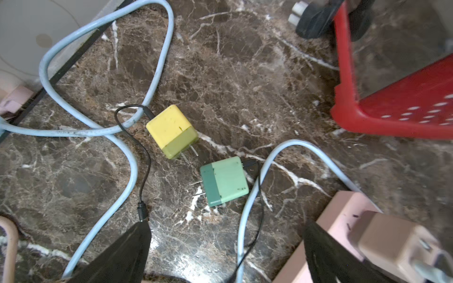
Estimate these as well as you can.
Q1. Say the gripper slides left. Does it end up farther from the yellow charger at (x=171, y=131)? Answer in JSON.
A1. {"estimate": false}

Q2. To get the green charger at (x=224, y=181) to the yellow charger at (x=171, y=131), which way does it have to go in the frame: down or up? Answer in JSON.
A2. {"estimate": "up"}

